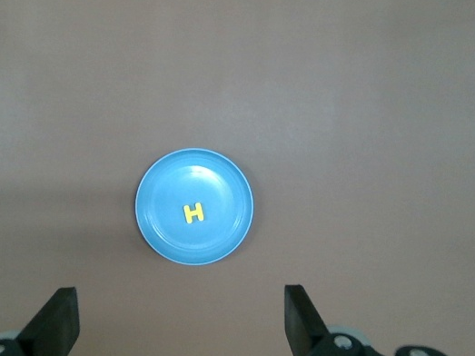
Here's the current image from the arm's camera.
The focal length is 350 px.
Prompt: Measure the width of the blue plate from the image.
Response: 197 mm

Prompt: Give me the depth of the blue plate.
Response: 606 mm

